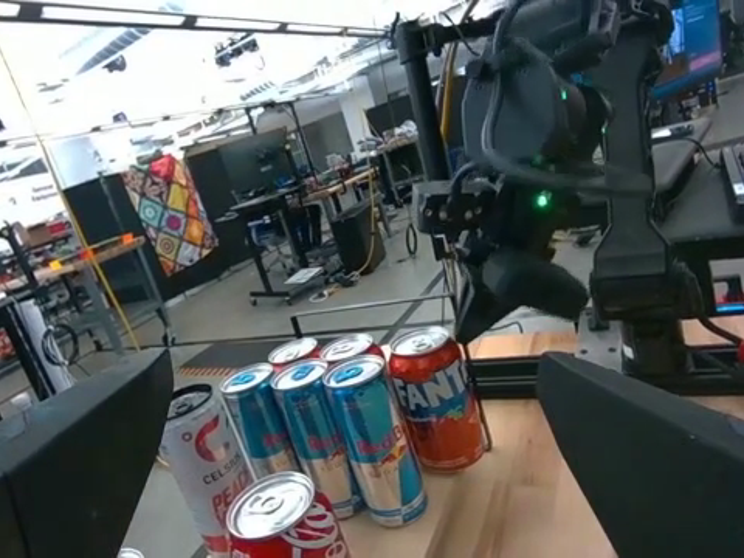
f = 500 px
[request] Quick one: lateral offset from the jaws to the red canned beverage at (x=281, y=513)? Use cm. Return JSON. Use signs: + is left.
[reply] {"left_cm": 2.7}
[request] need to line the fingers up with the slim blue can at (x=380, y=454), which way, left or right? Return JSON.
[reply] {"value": "right"}
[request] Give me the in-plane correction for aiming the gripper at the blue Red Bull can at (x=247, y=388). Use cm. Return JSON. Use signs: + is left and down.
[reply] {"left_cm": 6.8, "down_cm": 18.2}
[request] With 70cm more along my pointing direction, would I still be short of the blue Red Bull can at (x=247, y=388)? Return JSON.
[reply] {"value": false}
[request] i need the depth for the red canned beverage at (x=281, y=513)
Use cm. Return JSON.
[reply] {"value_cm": 28.1}
